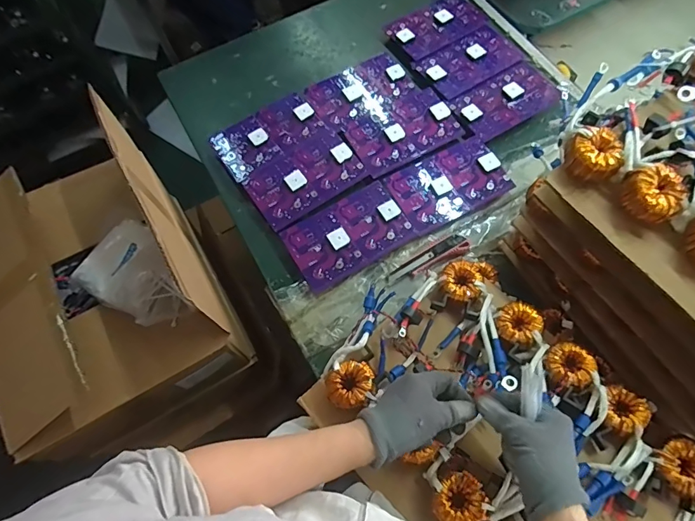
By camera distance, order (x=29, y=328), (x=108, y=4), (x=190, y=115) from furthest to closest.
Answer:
(x=108, y=4), (x=190, y=115), (x=29, y=328)

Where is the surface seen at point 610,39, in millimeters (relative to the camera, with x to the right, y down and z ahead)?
(618, -517, 978)

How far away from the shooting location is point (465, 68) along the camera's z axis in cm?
84.8

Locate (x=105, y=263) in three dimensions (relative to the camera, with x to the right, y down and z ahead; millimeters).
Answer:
(-375, 5, 679)

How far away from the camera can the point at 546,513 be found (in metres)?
0.365

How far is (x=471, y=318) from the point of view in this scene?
576 mm

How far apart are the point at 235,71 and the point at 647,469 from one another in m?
0.982

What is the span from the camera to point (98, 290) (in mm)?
671

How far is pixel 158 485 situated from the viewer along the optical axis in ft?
1.167

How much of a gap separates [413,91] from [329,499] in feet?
2.368

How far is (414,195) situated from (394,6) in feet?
1.671

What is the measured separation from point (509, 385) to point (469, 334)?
85 millimetres

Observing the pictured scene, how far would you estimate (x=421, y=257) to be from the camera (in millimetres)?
715

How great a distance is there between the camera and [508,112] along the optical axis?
0.798m

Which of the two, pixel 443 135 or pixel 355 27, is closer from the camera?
pixel 443 135

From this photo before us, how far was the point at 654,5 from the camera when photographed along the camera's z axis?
3.278 ft

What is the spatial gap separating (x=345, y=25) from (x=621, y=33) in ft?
2.130

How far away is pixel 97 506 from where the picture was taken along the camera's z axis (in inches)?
11.53

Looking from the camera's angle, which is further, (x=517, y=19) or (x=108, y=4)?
(x=108, y=4)

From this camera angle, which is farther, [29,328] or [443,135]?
[443,135]

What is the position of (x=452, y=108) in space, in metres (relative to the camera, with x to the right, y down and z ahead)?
(0.202, -0.291, 0.810)

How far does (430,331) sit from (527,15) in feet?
2.543

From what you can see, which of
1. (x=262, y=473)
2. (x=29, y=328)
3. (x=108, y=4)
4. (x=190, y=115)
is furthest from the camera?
(x=108, y=4)
